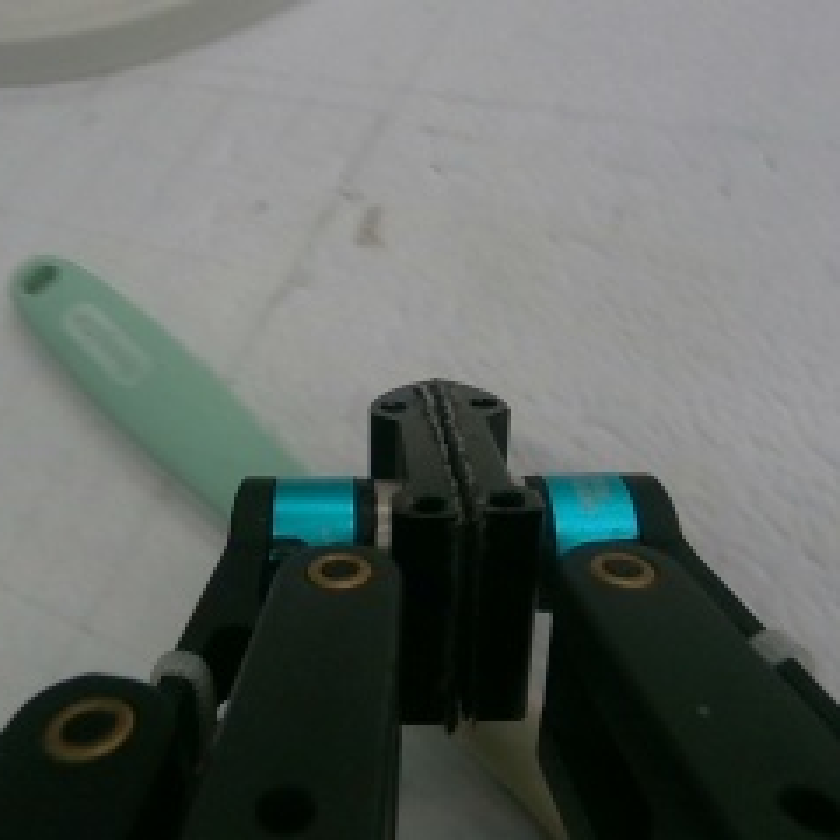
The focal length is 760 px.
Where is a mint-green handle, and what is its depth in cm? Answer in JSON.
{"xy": [166, 397], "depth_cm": 13.4}
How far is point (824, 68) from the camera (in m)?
0.149
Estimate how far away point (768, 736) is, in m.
0.051
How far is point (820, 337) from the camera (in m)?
0.121
